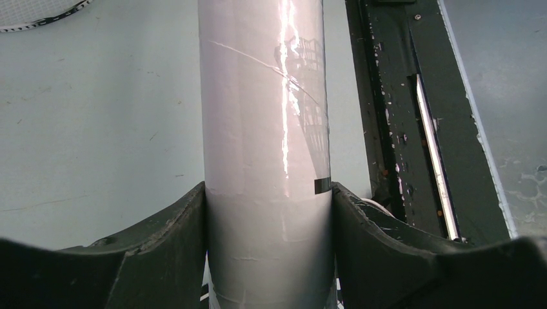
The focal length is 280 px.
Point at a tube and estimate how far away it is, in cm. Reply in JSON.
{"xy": [268, 191], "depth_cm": 10.7}
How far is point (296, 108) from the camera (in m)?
0.110
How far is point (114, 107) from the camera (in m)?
0.376
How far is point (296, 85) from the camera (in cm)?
11.0
